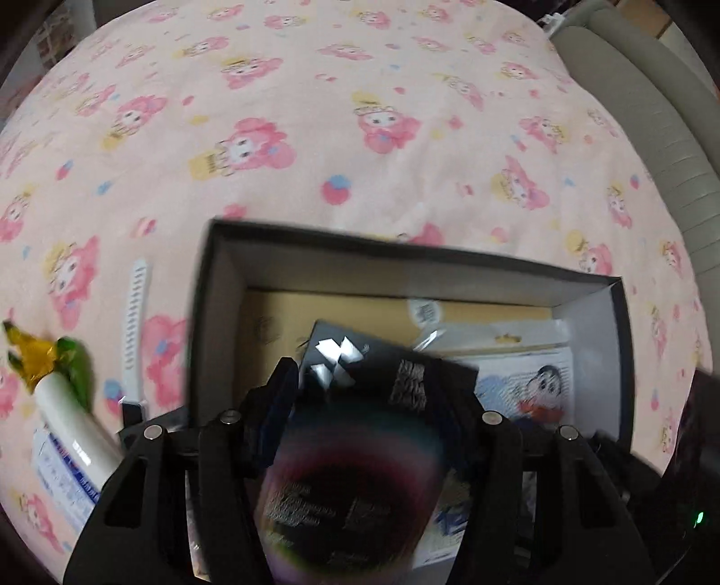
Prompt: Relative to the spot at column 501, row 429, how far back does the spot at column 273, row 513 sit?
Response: 5.2 centimetres.

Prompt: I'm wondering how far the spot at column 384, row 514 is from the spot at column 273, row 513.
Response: 6.5 centimetres.

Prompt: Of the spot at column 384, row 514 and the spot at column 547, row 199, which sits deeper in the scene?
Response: The spot at column 547, row 199.

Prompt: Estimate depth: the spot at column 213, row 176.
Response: 20.5 centimetres.

